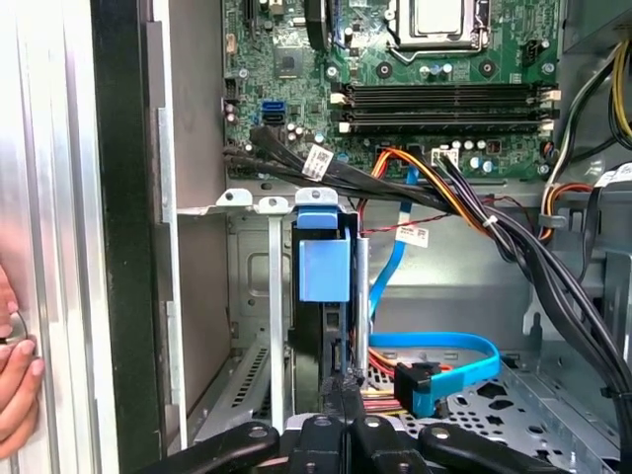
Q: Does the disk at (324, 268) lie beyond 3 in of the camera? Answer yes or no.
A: yes
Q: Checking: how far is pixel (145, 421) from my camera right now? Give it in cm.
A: roughly 15.8 cm
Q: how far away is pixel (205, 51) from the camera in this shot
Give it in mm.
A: roughly 260 mm
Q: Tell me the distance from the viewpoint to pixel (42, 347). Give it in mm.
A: roughly 347 mm
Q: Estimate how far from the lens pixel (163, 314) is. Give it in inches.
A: roughly 6.2 in
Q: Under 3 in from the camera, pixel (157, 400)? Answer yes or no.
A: no
